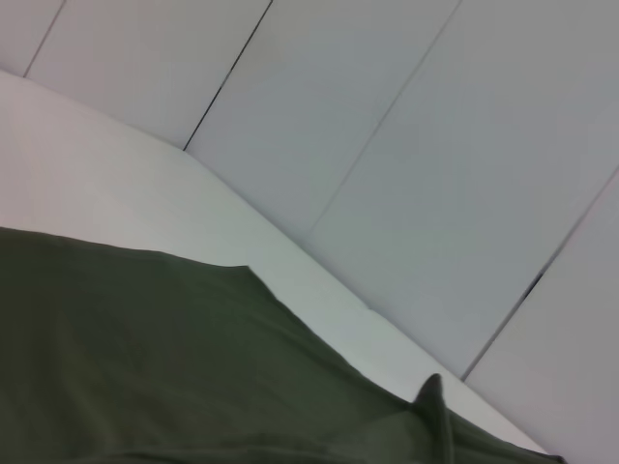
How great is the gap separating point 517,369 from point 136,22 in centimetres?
88.4

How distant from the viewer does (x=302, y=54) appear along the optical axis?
1216mm

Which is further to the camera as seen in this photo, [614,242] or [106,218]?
[614,242]

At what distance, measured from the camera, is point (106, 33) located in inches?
41.84

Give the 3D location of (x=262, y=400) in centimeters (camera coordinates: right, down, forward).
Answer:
(-3.1, 12.5, 44.8)

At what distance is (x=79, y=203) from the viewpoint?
617 millimetres

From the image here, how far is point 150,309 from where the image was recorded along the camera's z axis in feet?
1.56

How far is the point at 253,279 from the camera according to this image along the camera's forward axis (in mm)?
700

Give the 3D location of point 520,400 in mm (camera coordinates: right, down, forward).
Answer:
(319, 241, 870)

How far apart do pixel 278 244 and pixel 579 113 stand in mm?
523

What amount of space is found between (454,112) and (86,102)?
0.67m

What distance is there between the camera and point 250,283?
68.5 centimetres

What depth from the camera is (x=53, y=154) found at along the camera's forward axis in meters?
0.72

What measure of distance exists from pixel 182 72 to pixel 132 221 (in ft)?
2.13

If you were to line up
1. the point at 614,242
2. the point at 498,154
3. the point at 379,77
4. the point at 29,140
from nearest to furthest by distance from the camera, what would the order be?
the point at 29,140
the point at 614,242
the point at 498,154
the point at 379,77

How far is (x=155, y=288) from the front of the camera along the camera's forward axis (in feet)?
1.70

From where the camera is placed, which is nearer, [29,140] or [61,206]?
[61,206]

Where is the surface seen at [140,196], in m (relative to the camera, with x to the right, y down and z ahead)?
(-0.214, -0.052, 0.778)

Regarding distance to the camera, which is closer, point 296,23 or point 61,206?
point 61,206

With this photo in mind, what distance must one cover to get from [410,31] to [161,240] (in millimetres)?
680

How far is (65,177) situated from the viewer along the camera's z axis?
26.19 inches

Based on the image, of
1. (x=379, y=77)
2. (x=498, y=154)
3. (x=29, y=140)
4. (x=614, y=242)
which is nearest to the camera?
(x=29, y=140)

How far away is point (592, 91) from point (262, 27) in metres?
0.69
